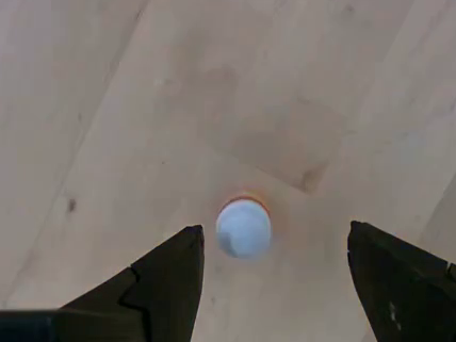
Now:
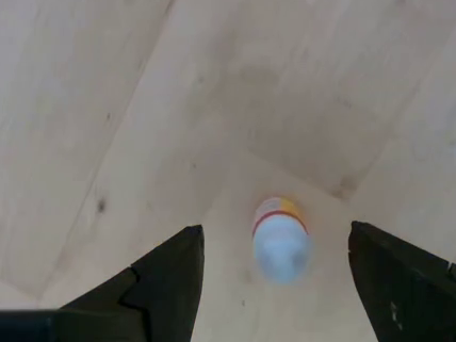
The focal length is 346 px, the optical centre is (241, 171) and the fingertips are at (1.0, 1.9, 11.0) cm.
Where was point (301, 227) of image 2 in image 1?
[267, 220]
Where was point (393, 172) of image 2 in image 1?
[353, 164]
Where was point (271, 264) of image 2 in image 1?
[237, 258]
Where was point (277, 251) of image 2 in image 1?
[243, 245]
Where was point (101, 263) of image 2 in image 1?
[71, 263]
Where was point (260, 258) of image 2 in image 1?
[226, 252]
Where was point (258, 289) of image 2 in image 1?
[228, 286]
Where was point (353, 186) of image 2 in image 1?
[316, 180]
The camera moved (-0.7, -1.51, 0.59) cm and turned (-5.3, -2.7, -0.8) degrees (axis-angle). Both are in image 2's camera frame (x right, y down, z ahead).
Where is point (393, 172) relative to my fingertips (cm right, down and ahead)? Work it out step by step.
In image 1: (353, 164)
Lens distortion: small
With the camera's turn undone = (353, 164) rotated by (5.3, 2.7, 0.8) degrees = (372, 133)
Shift in y = 133 − 172 = -39 px
Pixels from centre = 133 − 171 = -38 px
Depth = (focal length × move down − pixels from centre × move ahead) ÷ shift = (346 × (-1.51) − (-38) × 0.59) ÷ (-39) = (-522.46 − (-22.42)) ÷ (-39) = -500.04 ÷ (-39) = 12.8 cm
Right of the camera = (x − centre x) × depth ÷ focal length = (393 − 241) × 12.8 ÷ 346 = 5.6 cm
Down from the camera = (y − centre y) × depth ÷ focal length = (172 − 171) × 12.8 ÷ 346 = 0.0 cm
Offset = (right, down, depth) − fingertips = (5.6, 0.0, 12.8) − (1.0, 1.9, 11.0) = (4.6, -1.9, 1.8) cm
Would closing now pinch that exact spot? no
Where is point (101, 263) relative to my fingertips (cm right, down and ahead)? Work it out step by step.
In image 1: (71, 263)
Lens distortion: small
With the camera's turn undone = (71, 263) rotated by (5.3, 2.7, 0.8) degrees = (93, 226)
Shift in y = 226 − 263 = -37 px
Pixels from centre = 226 − 171 = 55 px
Depth = (focal length × move down − pixels from centre × move ahead) ÷ shift = (346 × (-1.51) − 55 × 0.59) ÷ (-37) = (-522.46 − 32.45) ÷ (-37) = -554.91 ÷ (-37) = 15.0 cm
Right of the camera = (x − centre x) × depth ÷ focal length = (101 − 241) × 15.0 ÷ 346 = -6.1 cm
Down from the camera = (y − centre y) × depth ÷ focal length = (263 − 171) × 15.0 ÷ 346 = 4.0 cm
Offset = (right, down, depth) − fingertips = (-6.1, 4.0, 15.0) − (1.0, 1.9, 11.0) = (-7.1, 2.1, 4.0) cm
Would closing now pinch that exact spot? no
